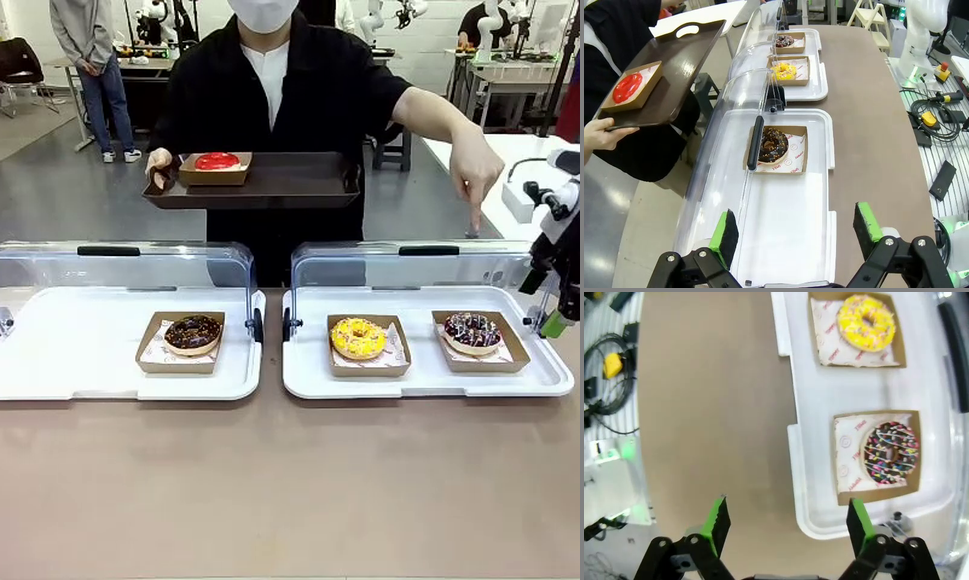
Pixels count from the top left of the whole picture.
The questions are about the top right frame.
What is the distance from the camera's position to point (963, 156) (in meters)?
0.61

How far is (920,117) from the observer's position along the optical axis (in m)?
0.70

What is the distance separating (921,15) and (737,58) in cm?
70.2

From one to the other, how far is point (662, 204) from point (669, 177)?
3.146 feet

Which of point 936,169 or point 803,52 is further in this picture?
point 803,52

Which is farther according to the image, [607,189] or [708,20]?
[607,189]

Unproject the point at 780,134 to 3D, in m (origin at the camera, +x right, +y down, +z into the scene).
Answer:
(0.010, -0.030, 0.525)

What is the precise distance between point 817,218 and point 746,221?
0.486ft

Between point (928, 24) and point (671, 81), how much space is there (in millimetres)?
863

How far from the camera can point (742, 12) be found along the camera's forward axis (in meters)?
1.27

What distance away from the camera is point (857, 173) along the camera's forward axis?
0.48 metres

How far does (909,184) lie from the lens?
0.45 metres

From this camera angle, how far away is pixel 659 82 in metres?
0.39

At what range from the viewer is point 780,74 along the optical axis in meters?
0.66

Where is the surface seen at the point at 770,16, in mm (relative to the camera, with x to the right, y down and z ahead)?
(-20, -441, 644)

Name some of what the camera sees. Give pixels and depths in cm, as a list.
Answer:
- plain chocolate donut [772,144]: 51.8 cm

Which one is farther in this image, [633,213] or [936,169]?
[633,213]

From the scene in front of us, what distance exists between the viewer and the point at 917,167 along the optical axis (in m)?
0.47
